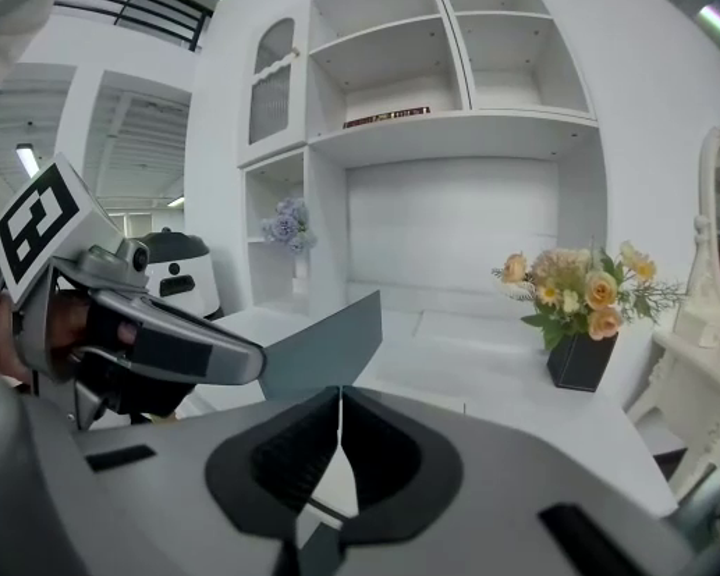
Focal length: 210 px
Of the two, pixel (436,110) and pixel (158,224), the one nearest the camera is pixel (436,110).
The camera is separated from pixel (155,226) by 3.968m.
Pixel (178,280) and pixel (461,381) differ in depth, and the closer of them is pixel (461,381).
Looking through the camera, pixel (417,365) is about 0.405m away.
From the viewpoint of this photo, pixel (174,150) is 2.107m away.
